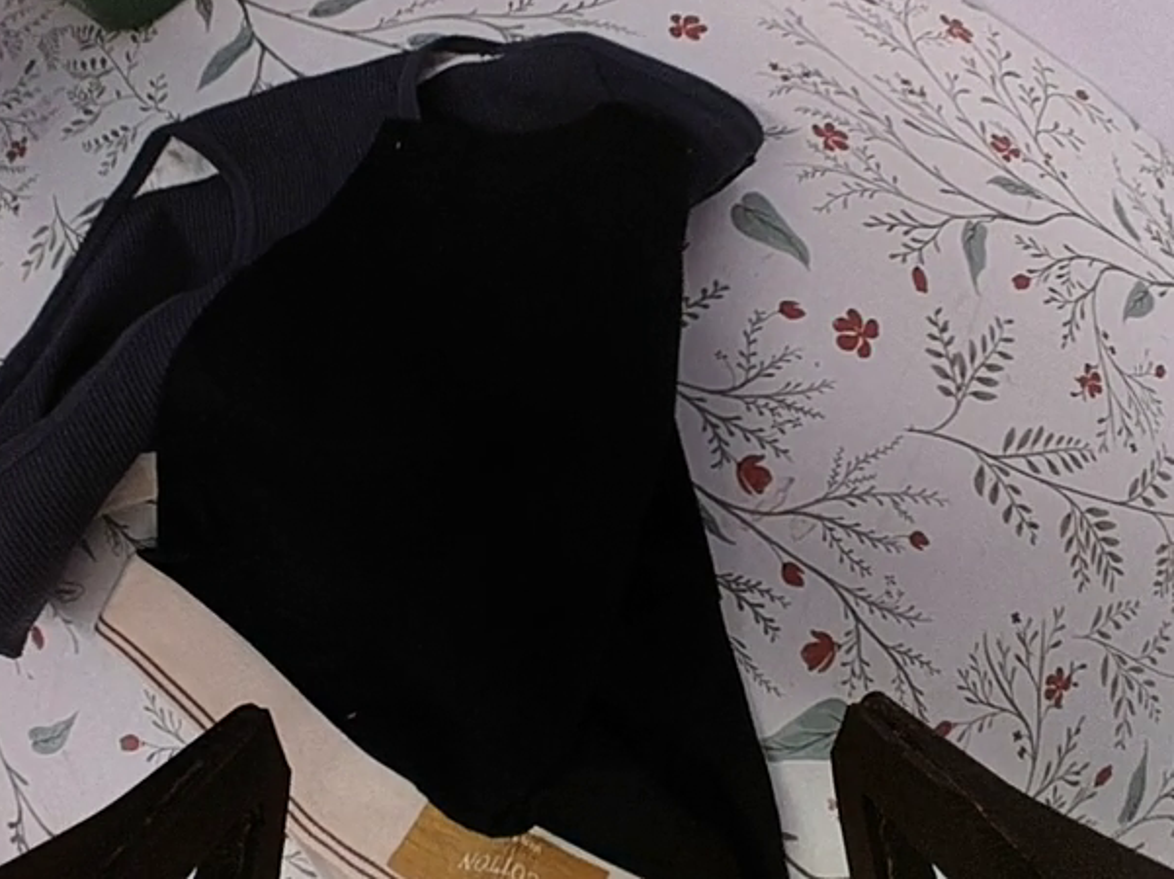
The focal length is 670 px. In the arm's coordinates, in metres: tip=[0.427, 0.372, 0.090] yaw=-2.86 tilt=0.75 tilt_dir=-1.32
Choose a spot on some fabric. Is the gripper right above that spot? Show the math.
Fabric: pixel (551, 684)
Spot straight below the gripper: (555, 702)
Gap right in the picture ≈ -0.001 m
Gap up in the picture ≈ 0.004 m
Picture right, in the arm's axes = (cos(yaw), sin(yaw)) = (cos(-2.86), sin(-2.86)) = (-0.961, -0.278)
Picture up, in the arm's axes = (-sin(yaw), cos(yaw)) = (0.278, -0.961)
Move = gap right * picture right + gap up * picture up = -0.001 * (-0.961, -0.278) + 0.004 * (0.278, -0.961) = (0.002, -0.004) m
New position = tip + move = (0.427, 0.372) + (0.002, -0.004) = (0.429, 0.368) m
Distance to move = sqrt(0.002^2 + (-0.004)^2) = 0.004 m
Lined up (within 0.02 m)? 0.004 < 0.02, so yes
